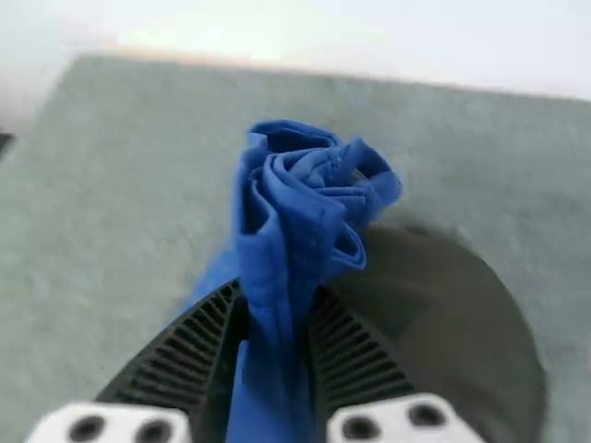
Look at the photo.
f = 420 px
From the camera's viewpoint, the closer of point (266, 18) and point (497, 411) is point (497, 411).
The distance from the camera to point (261, 67) minus the distance to point (369, 391) comes out to 13 inches.
The depth of point (88, 363) is 14 inches.
